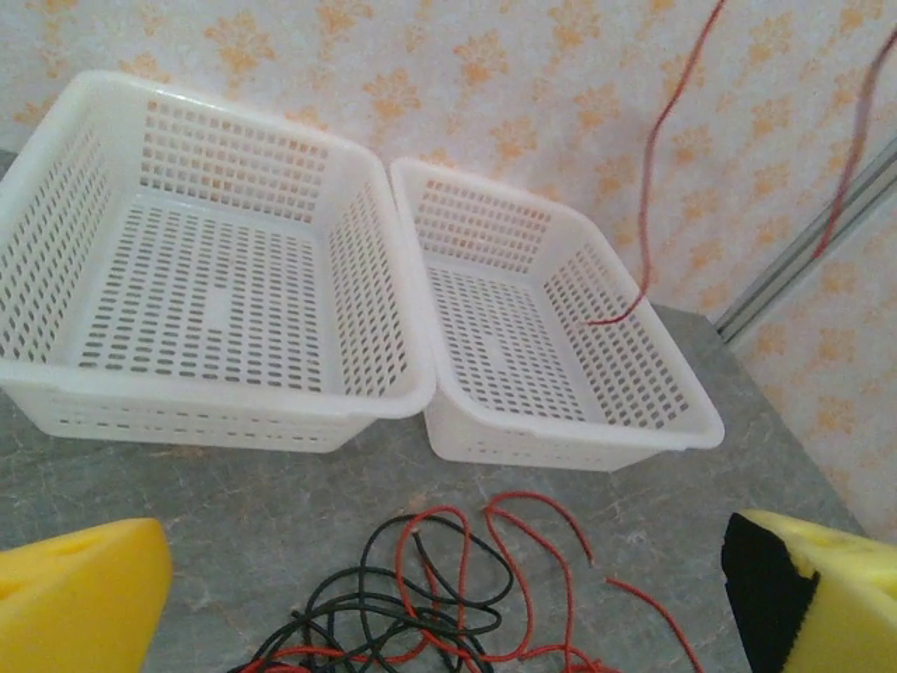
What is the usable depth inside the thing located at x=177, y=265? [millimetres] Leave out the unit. 99
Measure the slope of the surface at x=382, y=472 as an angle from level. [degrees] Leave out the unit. 0
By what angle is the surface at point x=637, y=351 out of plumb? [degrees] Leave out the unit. 13
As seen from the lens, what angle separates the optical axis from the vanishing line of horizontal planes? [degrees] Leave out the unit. 37
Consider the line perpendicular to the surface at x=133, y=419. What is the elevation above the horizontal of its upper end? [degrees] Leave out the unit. 17
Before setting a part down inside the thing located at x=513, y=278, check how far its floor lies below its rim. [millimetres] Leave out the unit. 99
